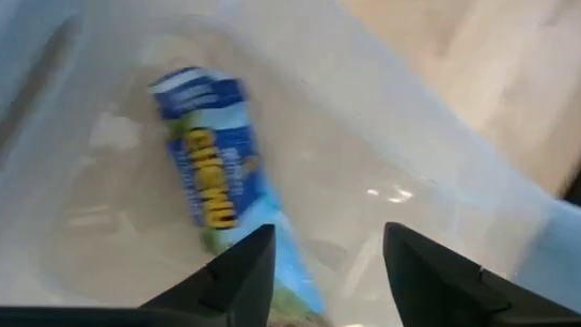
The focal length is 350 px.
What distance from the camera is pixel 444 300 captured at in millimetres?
68

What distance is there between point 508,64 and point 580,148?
0.11m

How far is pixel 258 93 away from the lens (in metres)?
0.15

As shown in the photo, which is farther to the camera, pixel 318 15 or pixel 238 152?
pixel 318 15

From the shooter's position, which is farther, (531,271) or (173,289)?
(531,271)

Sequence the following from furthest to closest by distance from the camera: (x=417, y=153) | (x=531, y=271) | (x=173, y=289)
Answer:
(x=531, y=271) → (x=417, y=153) → (x=173, y=289)

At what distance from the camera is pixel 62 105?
0.12 meters

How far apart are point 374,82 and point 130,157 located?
12.1 cm

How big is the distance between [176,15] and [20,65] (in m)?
0.06

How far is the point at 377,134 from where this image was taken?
182 millimetres

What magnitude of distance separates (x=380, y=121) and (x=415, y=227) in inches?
2.70

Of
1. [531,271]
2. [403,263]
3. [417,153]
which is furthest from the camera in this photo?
[531,271]

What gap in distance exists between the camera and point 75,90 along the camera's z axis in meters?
0.12

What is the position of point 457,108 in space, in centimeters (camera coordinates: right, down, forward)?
(9.9, -3.3, 20.7)

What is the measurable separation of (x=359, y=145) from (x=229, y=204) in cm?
8.1

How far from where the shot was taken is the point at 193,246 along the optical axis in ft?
0.49

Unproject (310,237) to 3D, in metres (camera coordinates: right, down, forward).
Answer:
(0.010, 0.038, 0.173)

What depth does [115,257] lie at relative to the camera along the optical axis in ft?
0.45

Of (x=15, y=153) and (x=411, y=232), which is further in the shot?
(x=15, y=153)

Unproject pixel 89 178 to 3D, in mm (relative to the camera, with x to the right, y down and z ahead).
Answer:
(-76, 6, 129)

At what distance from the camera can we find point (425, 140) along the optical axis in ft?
0.65

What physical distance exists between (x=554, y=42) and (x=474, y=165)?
101 millimetres

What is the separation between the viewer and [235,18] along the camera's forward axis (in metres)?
0.14
